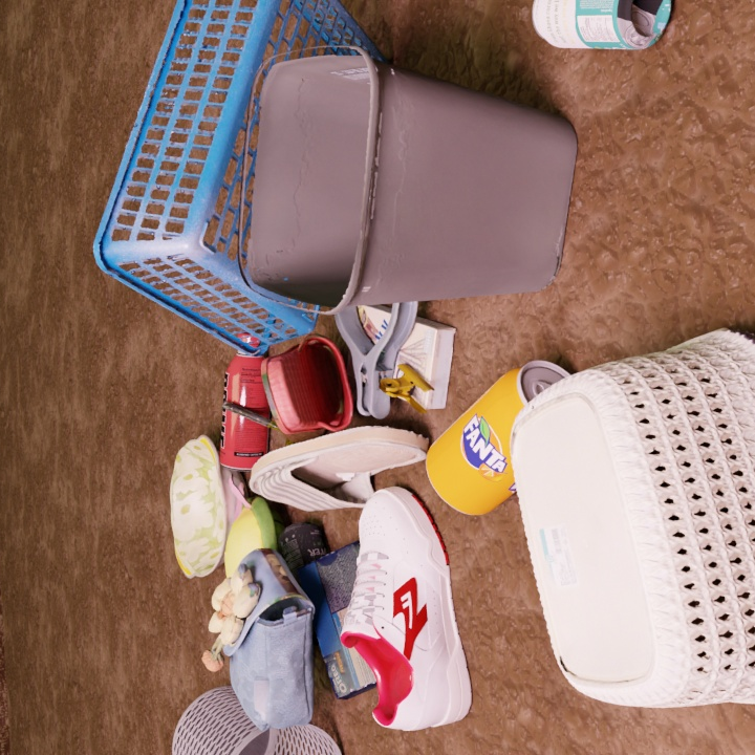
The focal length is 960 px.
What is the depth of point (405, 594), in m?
0.897
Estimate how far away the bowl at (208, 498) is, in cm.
134.8
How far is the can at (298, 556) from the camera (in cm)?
111.6
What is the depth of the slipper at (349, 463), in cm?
103.4
